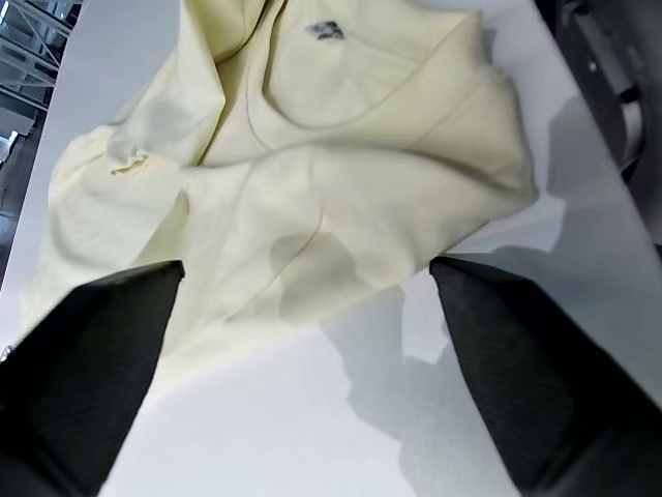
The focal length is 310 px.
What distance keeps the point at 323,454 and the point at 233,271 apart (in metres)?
0.09

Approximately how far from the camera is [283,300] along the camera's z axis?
0.445ft

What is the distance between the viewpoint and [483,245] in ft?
0.33

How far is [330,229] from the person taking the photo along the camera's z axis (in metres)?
0.13

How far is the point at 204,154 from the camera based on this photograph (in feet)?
0.70

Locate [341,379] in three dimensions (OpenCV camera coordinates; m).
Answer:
(0.004, 0.045, 0.121)

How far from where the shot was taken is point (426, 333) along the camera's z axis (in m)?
0.10

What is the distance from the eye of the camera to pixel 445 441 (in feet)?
0.33

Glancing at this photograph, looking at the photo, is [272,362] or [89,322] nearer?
[89,322]

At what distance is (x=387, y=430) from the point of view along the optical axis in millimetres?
108

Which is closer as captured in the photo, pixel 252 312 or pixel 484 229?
pixel 484 229

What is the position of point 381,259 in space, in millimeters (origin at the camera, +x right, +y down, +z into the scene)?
(18, -1, 111)

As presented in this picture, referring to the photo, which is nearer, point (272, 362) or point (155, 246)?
point (272, 362)

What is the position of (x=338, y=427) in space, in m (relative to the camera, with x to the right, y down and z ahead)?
(0.003, 0.062, 0.118)

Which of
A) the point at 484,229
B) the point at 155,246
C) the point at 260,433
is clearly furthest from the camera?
the point at 155,246

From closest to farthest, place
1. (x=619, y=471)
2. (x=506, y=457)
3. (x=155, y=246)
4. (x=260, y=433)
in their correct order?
(x=619, y=471) < (x=506, y=457) < (x=260, y=433) < (x=155, y=246)

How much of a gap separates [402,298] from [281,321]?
0.06 meters

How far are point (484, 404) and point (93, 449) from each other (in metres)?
0.08

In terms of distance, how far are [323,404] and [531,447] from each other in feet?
0.26

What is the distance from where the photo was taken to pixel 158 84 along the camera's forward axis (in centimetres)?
26.0

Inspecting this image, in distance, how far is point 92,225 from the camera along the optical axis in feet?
0.83

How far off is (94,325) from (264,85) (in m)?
0.18

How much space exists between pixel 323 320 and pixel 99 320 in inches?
3.09
